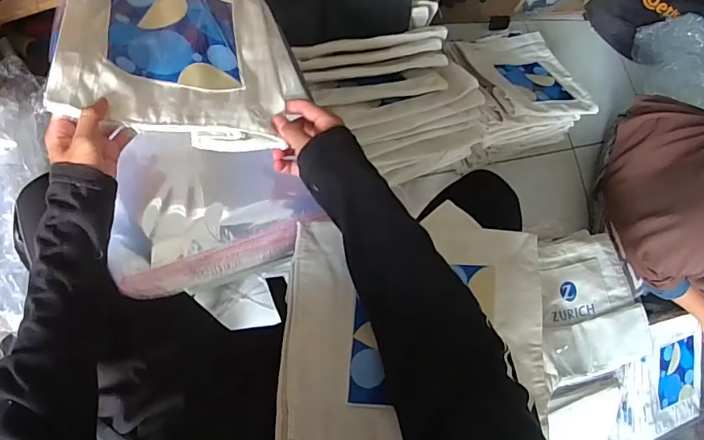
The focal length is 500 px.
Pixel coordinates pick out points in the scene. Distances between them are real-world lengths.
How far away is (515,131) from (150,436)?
965 millimetres

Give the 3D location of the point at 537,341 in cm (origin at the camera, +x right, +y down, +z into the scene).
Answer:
(21.3, 12.8, 51.1)

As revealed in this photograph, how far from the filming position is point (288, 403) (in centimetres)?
42.7

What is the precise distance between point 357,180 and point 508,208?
261mm

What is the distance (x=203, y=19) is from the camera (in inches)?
20.36

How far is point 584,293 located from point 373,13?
0.62 m

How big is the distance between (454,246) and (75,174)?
1.303 ft

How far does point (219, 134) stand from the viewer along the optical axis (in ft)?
1.55

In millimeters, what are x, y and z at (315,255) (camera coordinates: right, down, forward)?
(-38, 36, 520)

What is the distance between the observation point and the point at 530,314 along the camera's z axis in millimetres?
521

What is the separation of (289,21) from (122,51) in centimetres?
42.7

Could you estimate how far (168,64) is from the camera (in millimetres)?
464

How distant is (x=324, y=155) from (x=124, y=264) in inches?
9.98

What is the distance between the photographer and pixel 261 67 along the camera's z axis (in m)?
0.53

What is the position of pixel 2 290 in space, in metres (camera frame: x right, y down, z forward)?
(-0.463, 0.102, 0.543)

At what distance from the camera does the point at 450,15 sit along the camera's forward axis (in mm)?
1275

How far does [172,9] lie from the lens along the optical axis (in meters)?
0.51

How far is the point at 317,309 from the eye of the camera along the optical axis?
0.50 metres
